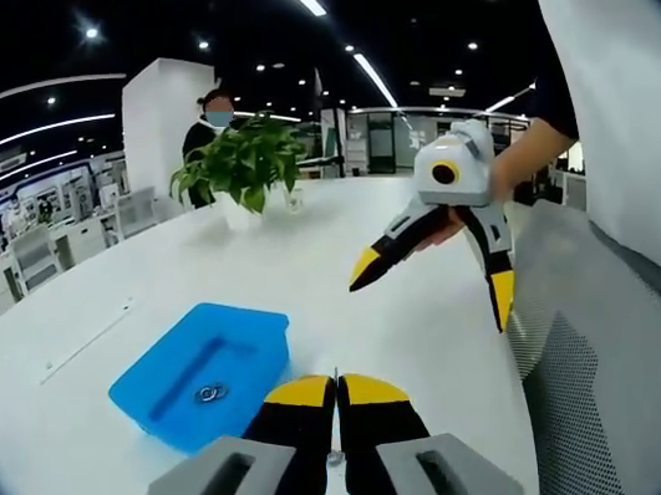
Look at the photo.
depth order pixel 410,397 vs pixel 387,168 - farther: Pixel 387,168
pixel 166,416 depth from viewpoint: 17.6cm
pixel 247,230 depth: 74.6cm
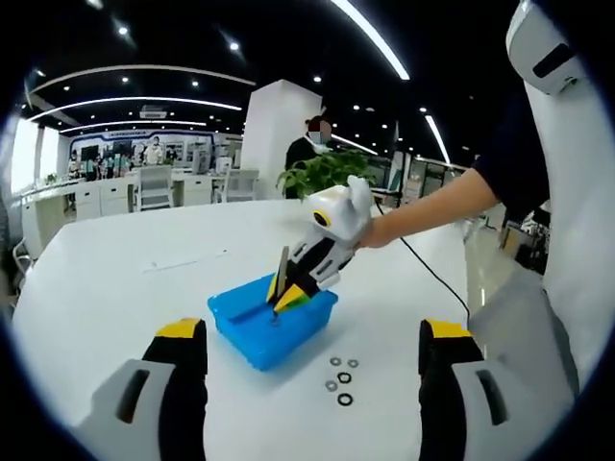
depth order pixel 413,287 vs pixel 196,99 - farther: Pixel 196,99
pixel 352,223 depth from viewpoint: 24.1cm
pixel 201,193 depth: 237.1cm
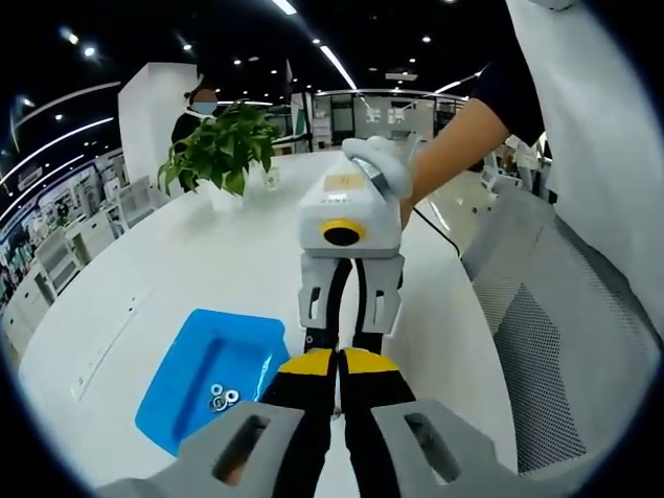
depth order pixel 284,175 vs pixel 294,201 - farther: Pixel 284,175
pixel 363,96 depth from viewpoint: 460.7cm
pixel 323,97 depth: 467.6cm
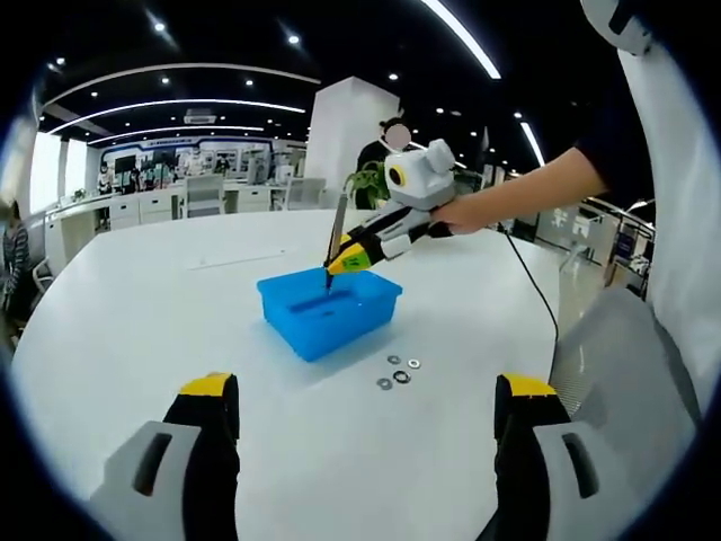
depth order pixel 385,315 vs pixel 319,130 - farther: Pixel 319,130
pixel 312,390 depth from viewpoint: 20.6cm
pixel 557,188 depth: 21.1cm
